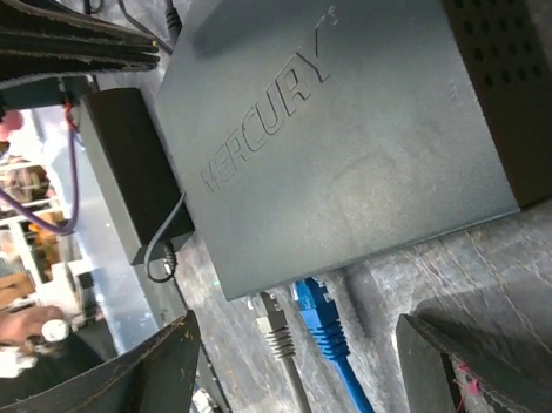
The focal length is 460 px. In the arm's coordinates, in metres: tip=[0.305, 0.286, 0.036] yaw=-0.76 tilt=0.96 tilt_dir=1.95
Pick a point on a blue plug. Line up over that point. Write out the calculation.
Blue plug: pixel (321, 317)
Going straight down, the gripper lands at: (369, 296)
Offset right in the image ~ -0.008 m
Offset up in the image ~ -0.006 m
Image right, in the arm's axes = (cos(yaw), sin(yaw)) = (cos(-0.76), sin(-0.76)) = (0.725, -0.689)
Image up, in the arm's axes = (-sin(yaw), cos(yaw)) = (0.689, 0.725)
Move = offset right * image right + offset up * image up = -0.008 * (0.725, -0.689) + (-0.006) * (0.689, 0.725) = (-0.010, 0.001) m
New position = tip + move = (0.305, 0.286) + (-0.010, 0.001) = (0.295, 0.287) m
Length of the move = sqrt((-0.010)**2 + 0.001**2) = 0.010 m
Lined up before moving (within 0.02 m)? 0.010 < 0.02, so yes
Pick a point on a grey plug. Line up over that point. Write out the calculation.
Grey plug: pixel (276, 323)
Going straight down, the gripper lands at: (369, 296)
Offset right in the image ~ -0.044 m
Offset up in the image ~ -0.032 m
Image right, in the arm's axes = (cos(yaw), sin(yaw)) = (cos(-0.76), sin(-0.76)) = (0.725, -0.689)
Image up, in the arm's axes = (-sin(yaw), cos(yaw)) = (0.689, 0.725)
Move = offset right * image right + offset up * image up = -0.044 * (0.725, -0.689) + (-0.032) * (0.689, 0.725) = (-0.054, 0.007) m
New position = tip + move = (0.305, 0.286) + (-0.054, 0.007) = (0.251, 0.293) m
Length of the move = sqrt((-0.054)**2 + 0.007**2) = 0.054 m
Lined up before moving (within 0.02 m)? 0.054 >= 0.02, so no
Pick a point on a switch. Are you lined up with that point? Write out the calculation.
Switch: pixel (343, 123)
Going straight down, the gripper lands at: (369, 296)
Offset right in the image ~ 0.012 m (measured parallel to the ground, though from here the point appears left of the landing spot)
Offset up in the image ~ 0.067 m
Image right, in the arm's axes = (cos(yaw), sin(yaw)) = (cos(-0.76), sin(-0.76)) = (0.725, -0.689)
Image up, in the arm's axes = (-sin(yaw), cos(yaw)) = (0.689, 0.725)
Move = offset right * image right + offset up * image up = 0.012 * (0.725, -0.689) + 0.067 * (0.689, 0.725) = (0.055, 0.040) m
New position = tip + move = (0.305, 0.286) + (0.055, 0.040) = (0.360, 0.326) m
Length of the move = sqrt(0.055**2 + 0.040**2) = 0.068 m
Lined up (within 0.02 m)? 0.068 >= 0.02, so no
